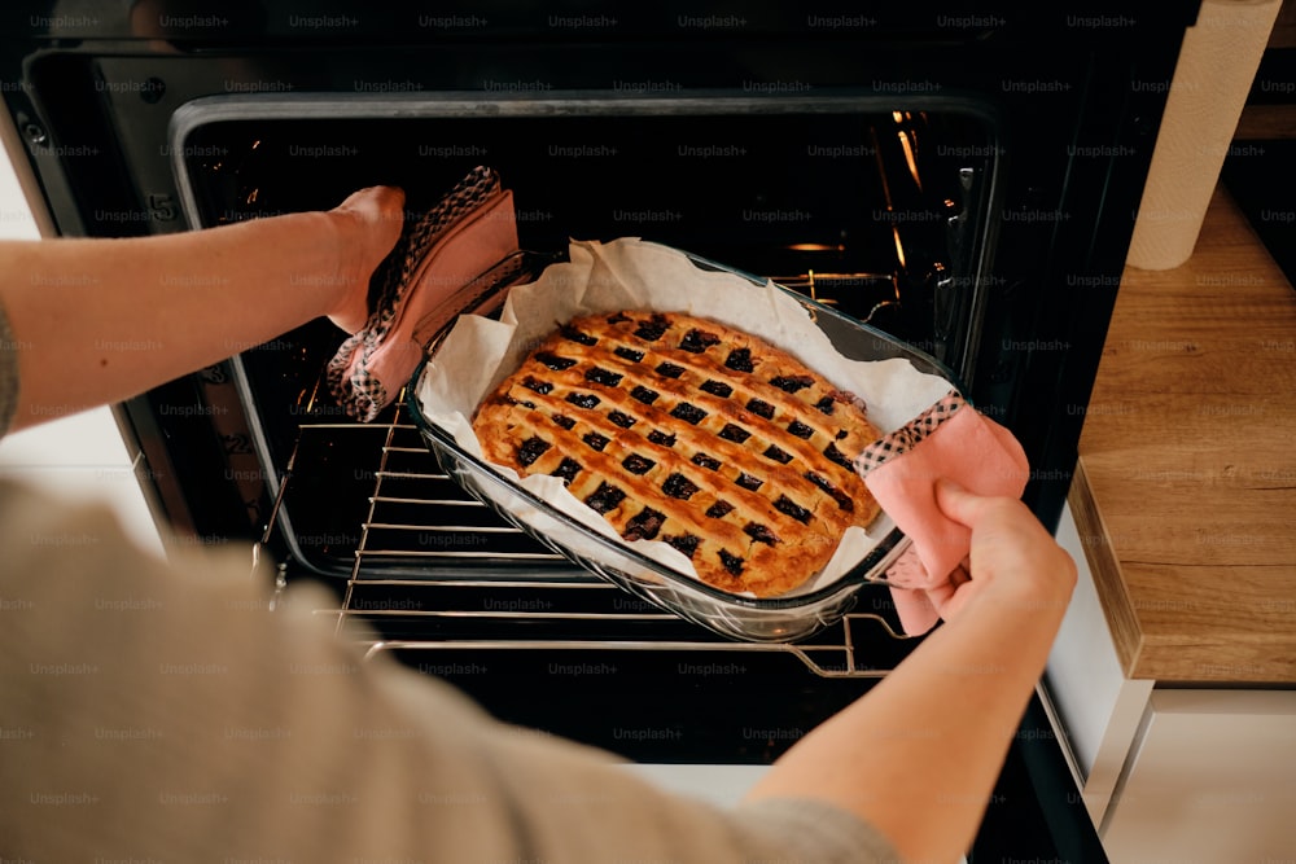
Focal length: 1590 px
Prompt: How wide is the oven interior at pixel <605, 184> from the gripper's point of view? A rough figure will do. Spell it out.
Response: three hundred seventy-nine millimetres

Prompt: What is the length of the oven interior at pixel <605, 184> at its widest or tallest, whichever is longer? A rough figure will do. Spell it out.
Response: five hundred thirty-one millimetres

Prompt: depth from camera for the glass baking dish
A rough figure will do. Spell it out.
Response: eight hundred eighty-seven millimetres

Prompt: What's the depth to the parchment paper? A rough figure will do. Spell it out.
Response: one thousand fifty-five millimetres

